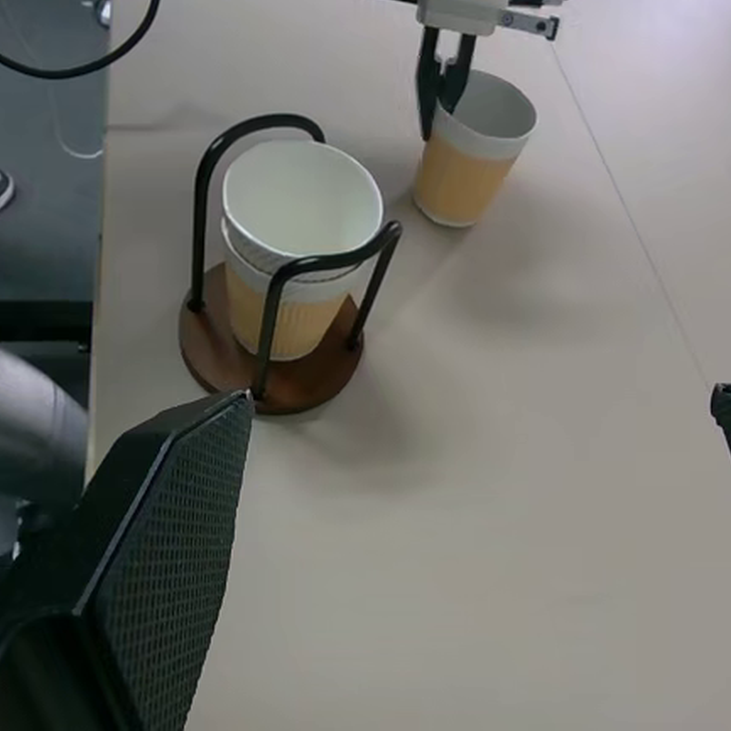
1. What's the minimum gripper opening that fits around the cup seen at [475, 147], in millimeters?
about 55 millimeters
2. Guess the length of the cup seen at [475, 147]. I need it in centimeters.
about 10.0 centimeters
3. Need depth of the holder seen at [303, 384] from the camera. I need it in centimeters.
about 35.6 centimeters
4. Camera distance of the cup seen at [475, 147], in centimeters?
about 39.6 centimeters
